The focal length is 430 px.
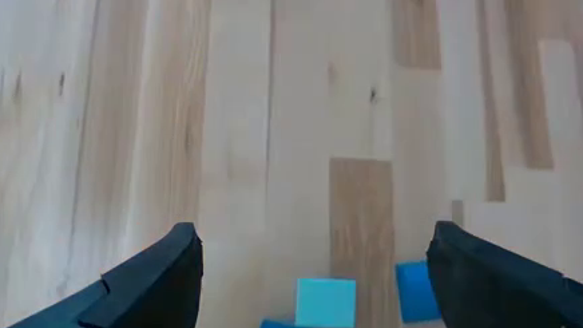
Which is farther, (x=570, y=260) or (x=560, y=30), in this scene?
(x=560, y=30)

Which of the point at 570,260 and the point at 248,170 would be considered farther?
the point at 570,260

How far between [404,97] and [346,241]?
0.382 feet

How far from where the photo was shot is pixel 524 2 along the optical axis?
14.40 inches

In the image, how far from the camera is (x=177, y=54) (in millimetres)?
298

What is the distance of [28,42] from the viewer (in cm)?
28.0

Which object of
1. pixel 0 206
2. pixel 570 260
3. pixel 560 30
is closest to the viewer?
pixel 0 206

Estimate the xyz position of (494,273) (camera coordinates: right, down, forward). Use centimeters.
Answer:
(3.6, 2.0, 7.8)

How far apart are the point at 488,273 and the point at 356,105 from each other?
0.799ft

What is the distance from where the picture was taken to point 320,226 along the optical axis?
0.948 ft

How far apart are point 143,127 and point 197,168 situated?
4.4 centimetres

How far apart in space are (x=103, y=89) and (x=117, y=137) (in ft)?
0.114

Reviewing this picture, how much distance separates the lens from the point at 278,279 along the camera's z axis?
0.276 meters

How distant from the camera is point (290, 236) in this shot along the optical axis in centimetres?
28.4

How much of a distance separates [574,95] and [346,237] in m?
0.224

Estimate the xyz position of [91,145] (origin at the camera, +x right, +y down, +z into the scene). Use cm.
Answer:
(-12.9, -1.2, 27.3)

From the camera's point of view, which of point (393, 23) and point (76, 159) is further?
point (393, 23)

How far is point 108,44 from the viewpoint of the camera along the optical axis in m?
0.290

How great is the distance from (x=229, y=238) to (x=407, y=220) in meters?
0.123

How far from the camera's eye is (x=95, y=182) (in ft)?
0.878

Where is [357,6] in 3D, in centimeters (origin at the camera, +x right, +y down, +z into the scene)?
(5.0, -12.1, 33.5)

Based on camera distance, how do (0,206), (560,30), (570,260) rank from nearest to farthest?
(0,206) → (570,260) → (560,30)

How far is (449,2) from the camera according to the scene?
0.352 m
